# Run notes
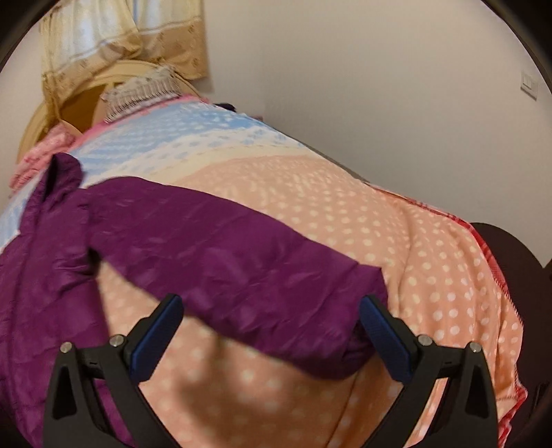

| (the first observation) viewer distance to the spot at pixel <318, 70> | 103.9 centimeters |
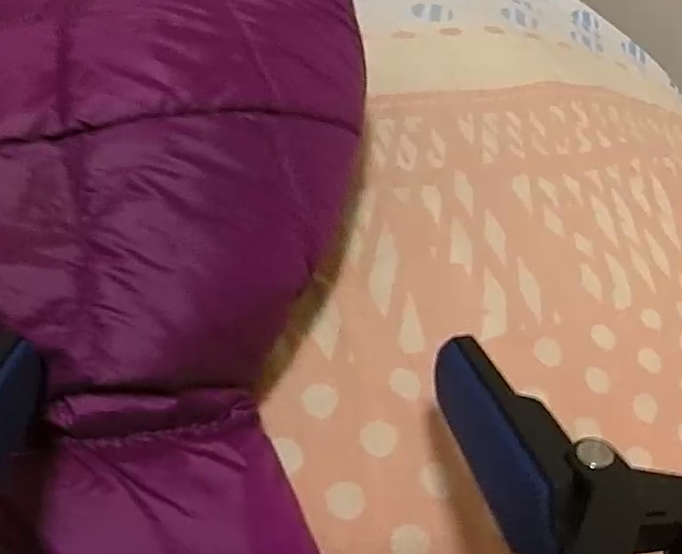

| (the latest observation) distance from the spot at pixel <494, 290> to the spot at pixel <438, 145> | 8.4 centimeters |
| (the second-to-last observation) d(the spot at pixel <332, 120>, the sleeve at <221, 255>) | 134.8 centimeters |
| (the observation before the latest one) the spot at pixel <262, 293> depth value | 15.6 centimeters |
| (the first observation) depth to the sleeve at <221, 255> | 17.6 centimeters |
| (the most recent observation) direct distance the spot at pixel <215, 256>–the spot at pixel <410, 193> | 10.1 centimeters |
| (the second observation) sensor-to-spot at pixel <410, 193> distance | 20.8 centimeters |
